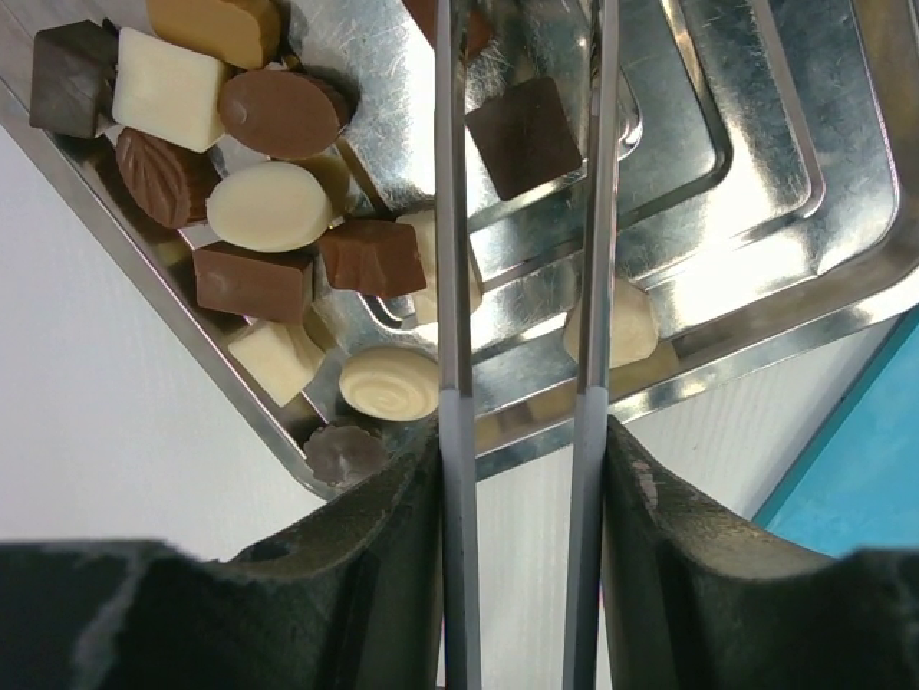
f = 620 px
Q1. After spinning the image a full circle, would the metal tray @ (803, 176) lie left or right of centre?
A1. right

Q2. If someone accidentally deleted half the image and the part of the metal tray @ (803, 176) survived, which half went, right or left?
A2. left

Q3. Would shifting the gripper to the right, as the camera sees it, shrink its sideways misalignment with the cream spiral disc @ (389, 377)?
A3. no

